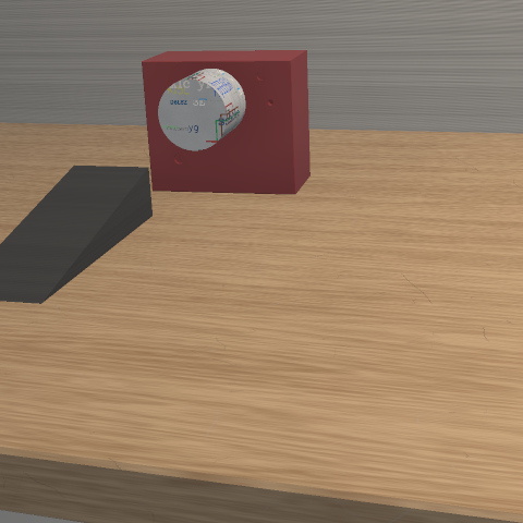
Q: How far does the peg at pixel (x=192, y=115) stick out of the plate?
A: Roughly 5.0 cm
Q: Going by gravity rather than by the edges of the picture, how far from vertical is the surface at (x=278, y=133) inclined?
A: Roughly 0 degrees
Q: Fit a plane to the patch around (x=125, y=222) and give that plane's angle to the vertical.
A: Roughly 0 degrees
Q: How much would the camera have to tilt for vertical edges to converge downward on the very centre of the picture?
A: Roughly 70 degrees
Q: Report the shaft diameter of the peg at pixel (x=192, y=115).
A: Roughly 4.9 cm
